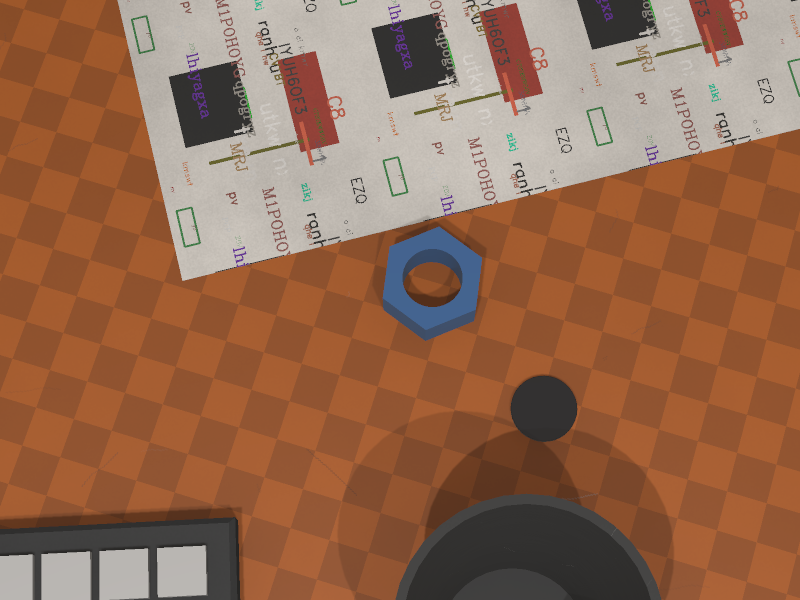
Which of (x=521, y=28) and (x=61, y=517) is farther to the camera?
(x=521, y=28)

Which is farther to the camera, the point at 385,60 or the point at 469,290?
the point at 385,60

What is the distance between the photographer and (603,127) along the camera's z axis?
0.609 m

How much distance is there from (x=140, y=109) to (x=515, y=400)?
17.2 centimetres

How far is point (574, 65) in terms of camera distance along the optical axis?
61.5cm

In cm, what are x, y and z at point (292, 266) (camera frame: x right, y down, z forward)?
(-3.8, -1.2, 59.7)

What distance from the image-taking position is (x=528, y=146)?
60.7cm

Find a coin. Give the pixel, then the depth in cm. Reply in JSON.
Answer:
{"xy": [543, 408], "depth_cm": 58.2}

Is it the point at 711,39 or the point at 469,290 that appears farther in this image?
the point at 711,39

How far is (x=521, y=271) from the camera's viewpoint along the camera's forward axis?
0.596m

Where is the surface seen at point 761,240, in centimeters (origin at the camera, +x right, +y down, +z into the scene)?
(12.8, -2.1, 59.8)

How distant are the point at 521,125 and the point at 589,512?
0.169 meters

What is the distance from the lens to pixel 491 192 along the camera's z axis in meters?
0.603

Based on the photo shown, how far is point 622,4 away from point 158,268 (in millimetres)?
195

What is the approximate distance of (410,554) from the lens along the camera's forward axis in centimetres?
57.2

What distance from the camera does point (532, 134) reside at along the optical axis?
60.8 cm

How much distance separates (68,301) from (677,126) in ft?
0.742

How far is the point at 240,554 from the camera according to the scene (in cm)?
57.2
